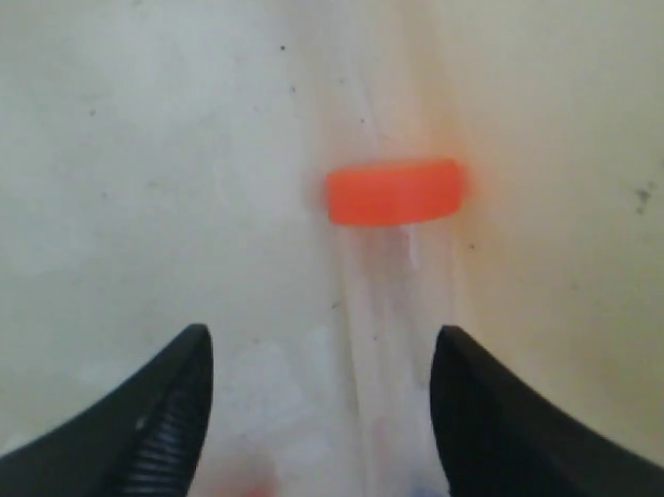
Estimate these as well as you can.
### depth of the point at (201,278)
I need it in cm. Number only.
14.2

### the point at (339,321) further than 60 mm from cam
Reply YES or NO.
YES

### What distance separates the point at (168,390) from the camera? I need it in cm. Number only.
8.8

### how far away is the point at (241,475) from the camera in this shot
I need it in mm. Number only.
155

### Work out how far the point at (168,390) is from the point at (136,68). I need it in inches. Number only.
3.3

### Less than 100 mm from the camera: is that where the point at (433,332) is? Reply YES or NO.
NO

